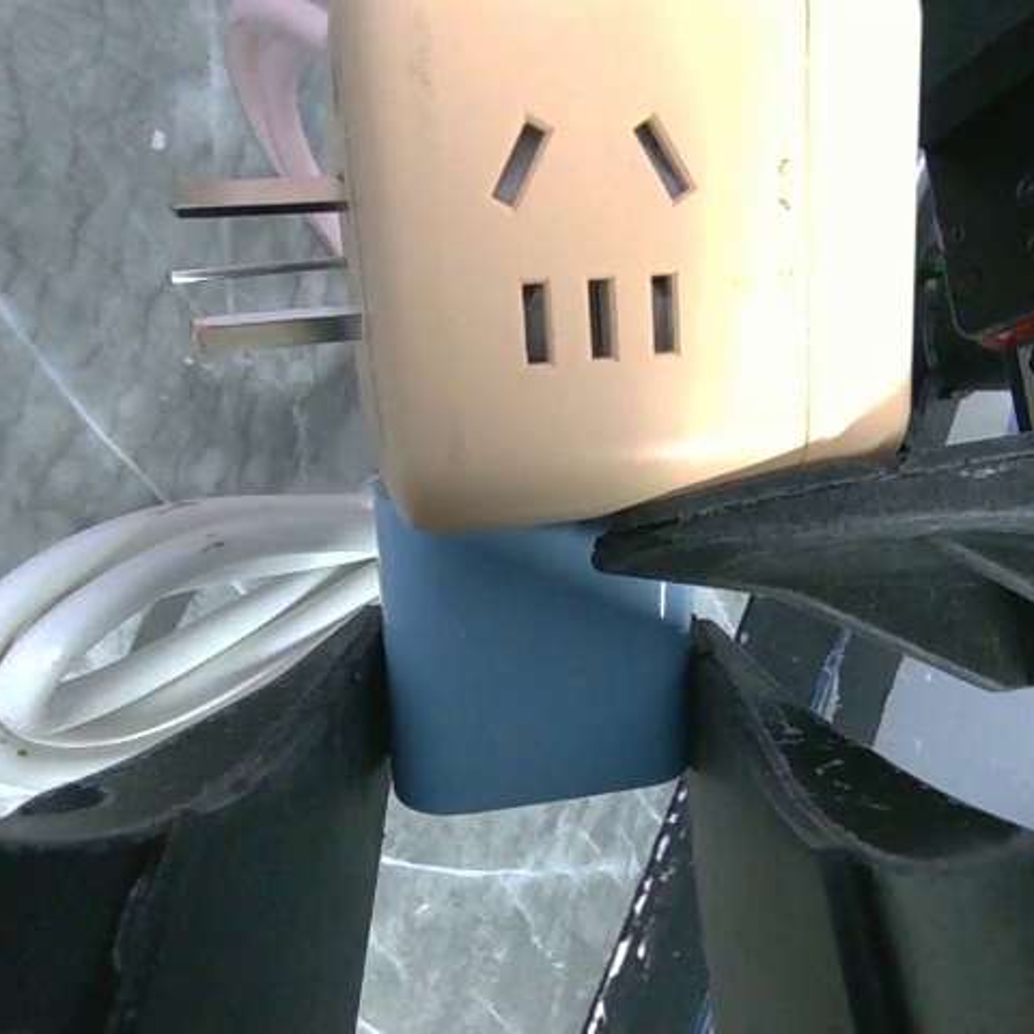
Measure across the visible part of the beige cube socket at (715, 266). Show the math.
Physical size ≈ 5.6 cm
Edge pixels: (352, 266), (912, 266)
Size in pixels = 912 - 352 = 560 px
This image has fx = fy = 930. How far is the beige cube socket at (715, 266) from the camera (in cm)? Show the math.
Depth = focal length · physical size / size in pixels = 930 · 5.6 / 560 = 9.3 cm
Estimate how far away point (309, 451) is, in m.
0.23
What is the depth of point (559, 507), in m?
0.09
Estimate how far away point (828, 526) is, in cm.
9.6
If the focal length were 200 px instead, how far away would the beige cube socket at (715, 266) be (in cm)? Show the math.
Depth = focal length · physical size / size in pixels = 200 · 5.6 / 560 = 2.0 cm
